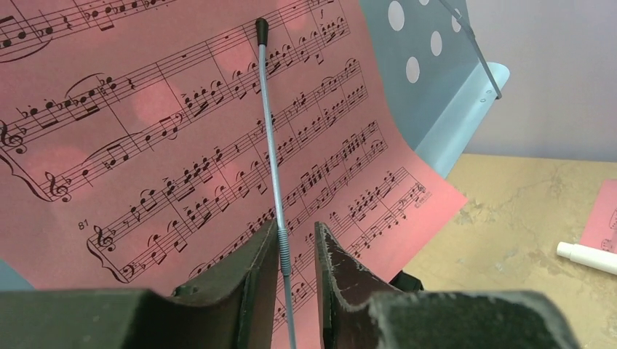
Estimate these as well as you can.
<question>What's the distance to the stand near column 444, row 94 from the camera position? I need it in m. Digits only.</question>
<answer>0.274</answer>
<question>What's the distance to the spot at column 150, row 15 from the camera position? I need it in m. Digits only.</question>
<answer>0.128</answer>
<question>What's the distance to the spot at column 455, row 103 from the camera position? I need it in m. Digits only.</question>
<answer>0.283</answer>
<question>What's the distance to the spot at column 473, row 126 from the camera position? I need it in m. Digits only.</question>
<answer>0.261</answer>
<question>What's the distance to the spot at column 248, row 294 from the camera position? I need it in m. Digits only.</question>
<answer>0.073</answer>
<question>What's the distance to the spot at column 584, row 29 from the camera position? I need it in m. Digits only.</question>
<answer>0.557</answer>
